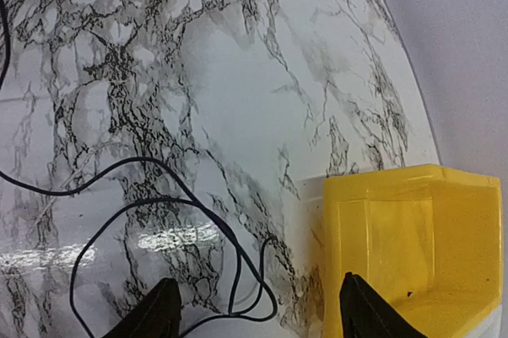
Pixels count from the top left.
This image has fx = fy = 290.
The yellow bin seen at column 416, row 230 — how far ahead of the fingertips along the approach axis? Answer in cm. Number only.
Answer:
12
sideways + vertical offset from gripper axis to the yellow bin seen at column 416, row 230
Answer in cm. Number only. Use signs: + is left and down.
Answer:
[-15, 9]
